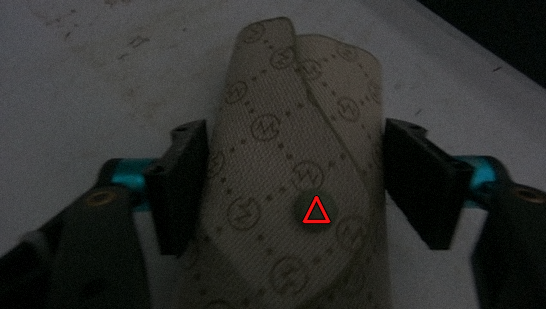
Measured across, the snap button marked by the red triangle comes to 11 mm.
